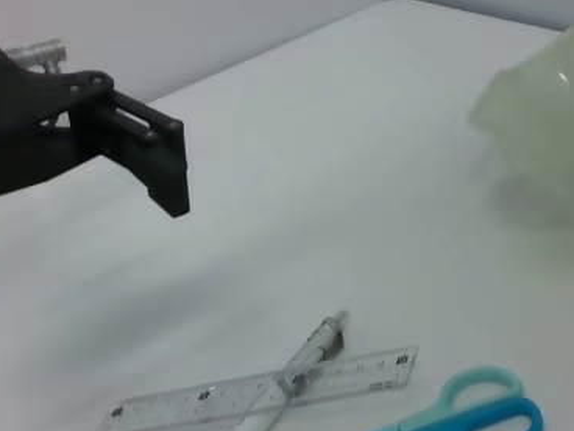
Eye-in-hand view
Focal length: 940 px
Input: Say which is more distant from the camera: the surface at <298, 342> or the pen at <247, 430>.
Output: The more distant is the surface at <298, 342>.
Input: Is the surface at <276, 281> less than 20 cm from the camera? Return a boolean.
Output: False
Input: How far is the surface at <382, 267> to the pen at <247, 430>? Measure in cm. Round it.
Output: 14 cm or so.
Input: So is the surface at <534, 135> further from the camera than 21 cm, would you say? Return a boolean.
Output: True
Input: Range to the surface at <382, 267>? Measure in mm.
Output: Around 499 mm.
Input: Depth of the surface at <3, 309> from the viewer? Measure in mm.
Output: Roughly 592 mm.
